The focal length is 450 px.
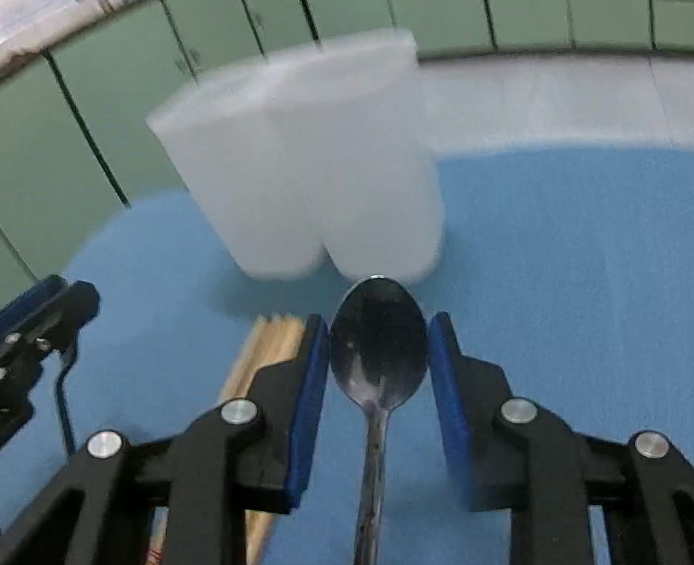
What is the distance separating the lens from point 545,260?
238 millimetres

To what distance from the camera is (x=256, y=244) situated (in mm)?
269

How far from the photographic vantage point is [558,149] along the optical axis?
1.002ft

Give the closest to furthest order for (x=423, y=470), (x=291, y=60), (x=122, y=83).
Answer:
1. (x=423, y=470)
2. (x=291, y=60)
3. (x=122, y=83)

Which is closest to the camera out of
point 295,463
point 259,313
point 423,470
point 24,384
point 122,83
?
point 295,463

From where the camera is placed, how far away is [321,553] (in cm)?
16.4

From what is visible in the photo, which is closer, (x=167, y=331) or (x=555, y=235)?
(x=555, y=235)

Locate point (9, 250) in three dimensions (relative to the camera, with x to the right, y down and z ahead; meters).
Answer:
(-1.035, -0.052, 1.083)

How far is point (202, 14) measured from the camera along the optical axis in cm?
146.0

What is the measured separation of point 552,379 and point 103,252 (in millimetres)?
418

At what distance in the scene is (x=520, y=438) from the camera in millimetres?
74

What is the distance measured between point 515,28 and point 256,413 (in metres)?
2.036

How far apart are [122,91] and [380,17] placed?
1.268m

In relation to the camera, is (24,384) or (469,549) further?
(469,549)

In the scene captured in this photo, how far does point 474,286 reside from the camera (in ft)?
0.794

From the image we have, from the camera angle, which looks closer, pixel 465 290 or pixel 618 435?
pixel 618 435

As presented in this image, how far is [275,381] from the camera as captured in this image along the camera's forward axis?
0.325 ft

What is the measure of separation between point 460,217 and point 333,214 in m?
0.100

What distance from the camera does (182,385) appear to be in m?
0.255

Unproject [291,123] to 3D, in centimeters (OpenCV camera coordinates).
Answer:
(-2.5, -7.0, 18.9)

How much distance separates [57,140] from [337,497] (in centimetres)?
142.3

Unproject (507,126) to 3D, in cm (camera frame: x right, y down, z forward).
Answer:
(52.4, -49.9, 132.8)

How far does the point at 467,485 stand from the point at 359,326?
65 millimetres
